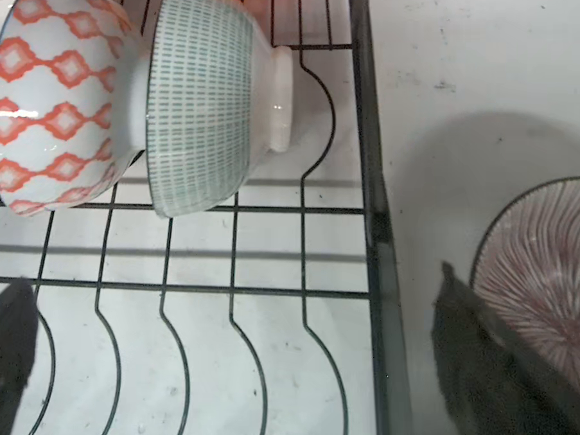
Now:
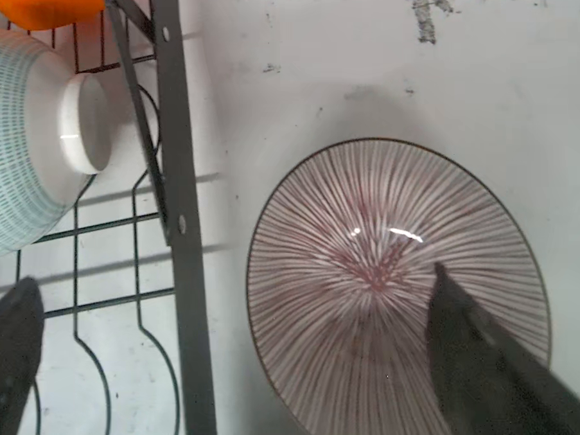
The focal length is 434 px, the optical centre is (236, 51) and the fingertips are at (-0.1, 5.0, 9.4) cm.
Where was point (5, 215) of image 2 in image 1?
[216, 173]
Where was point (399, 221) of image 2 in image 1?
out of view
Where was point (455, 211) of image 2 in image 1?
out of view
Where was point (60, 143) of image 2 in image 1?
[269, 112]
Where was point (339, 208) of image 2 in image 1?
[538, 248]
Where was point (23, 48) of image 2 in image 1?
[242, 7]
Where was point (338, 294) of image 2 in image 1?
[528, 341]
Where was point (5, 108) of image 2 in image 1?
[238, 62]
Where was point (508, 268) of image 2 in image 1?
out of view
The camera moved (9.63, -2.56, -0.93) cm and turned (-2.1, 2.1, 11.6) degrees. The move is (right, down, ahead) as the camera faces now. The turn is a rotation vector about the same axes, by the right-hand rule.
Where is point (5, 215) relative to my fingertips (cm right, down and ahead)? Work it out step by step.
Match in image 1: (216, 173)
Lens distortion: small
With the camera's turn undone = (216, 173) rotated by (2.1, -2.1, -11.6) degrees = (224, 159)
Disparity in x = 224 - 5 = 219 px
Pixels from centre = 224 - 236 = -12 px
Depth = (focal length * move right - pixels from centre * move ahead) / disparity = (434 * 9.63 - (-12) * (-0.93)) / 219 = (4179.42 - 11.16) / 219 = 4168.26 / 219 = 19.0 cm
Right of the camera: about -10.2 cm
Down from the camera: about 6.7 cm
From the fingertips = (right, down, depth) - fingertips = (-10.2, 6.7, 19.0) - (-0.1, 5.0, 9.4) = (-10.1, 1.7, 9.6) cm
Between the fingers? no
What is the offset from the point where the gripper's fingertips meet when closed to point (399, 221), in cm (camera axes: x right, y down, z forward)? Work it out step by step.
Match in image 1: out of view, so can't triangulate
Estimated depth: about 21.4 cm
Right of the camera: about 8.1 cm
Down from the camera: about 7.9 cm
From the fingertips = (right, down, depth) - fingertips = (8.1, 7.9, 21.4) - (-0.1, 5.0, 9.4) = (8.2, 2.9, 12.0) cm
Between the fingers? no
